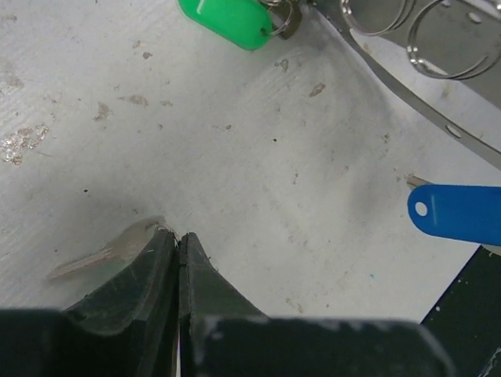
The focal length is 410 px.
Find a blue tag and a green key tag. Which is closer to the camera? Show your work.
Blue tag: pixel (479, 215), depth ≈ 14.5 cm
Green key tag: pixel (226, 11), depth ≈ 18.9 cm
Depths: 14.5 < 18.9
Closer to the camera: blue tag
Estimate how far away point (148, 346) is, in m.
0.075
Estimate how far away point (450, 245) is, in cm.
25.9
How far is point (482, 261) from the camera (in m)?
0.271
